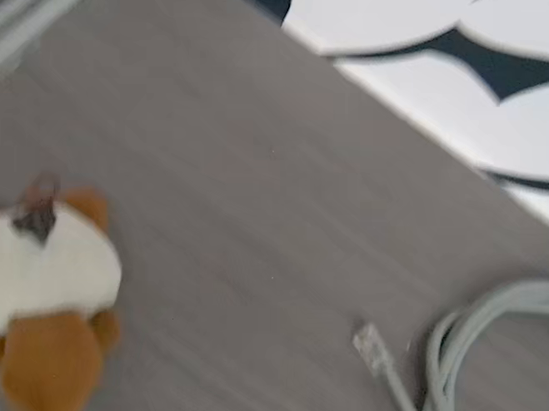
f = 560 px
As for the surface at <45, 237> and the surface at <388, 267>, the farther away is the surface at <388, 267>.
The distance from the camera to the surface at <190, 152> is 13.1 inches.
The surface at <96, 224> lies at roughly 10.9 inches from the camera.
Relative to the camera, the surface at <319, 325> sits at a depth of 12.3 inches.
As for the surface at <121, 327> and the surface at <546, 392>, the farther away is the surface at <546, 392>.
